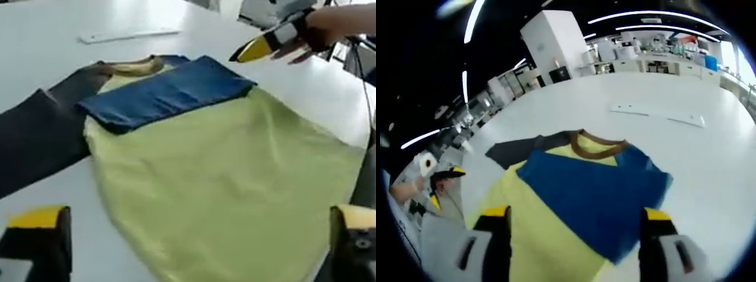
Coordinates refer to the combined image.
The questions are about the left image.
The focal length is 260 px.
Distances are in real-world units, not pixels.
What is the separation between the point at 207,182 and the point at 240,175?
1.69 inches

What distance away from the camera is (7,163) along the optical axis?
22.7 centimetres

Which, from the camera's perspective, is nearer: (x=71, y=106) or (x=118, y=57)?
(x=71, y=106)

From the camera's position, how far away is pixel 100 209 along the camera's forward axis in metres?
0.223

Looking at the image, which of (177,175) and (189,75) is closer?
(177,175)

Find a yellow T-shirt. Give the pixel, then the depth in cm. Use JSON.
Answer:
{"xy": [224, 188], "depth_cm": 27.1}

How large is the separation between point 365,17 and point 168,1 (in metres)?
0.954

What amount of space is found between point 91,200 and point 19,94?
22.3 centimetres

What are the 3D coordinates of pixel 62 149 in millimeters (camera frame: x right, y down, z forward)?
(-142, 14, 263)

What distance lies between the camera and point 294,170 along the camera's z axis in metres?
0.313

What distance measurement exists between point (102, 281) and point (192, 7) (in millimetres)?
1122

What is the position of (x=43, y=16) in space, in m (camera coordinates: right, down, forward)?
(-0.448, -0.359, 0.615)

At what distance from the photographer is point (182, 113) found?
0.364 metres

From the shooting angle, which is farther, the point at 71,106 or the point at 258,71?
the point at 258,71

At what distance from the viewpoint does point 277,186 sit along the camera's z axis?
0.287 m

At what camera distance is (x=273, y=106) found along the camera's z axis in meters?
0.428

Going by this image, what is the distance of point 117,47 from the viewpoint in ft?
1.694

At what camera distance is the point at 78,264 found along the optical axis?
176 mm
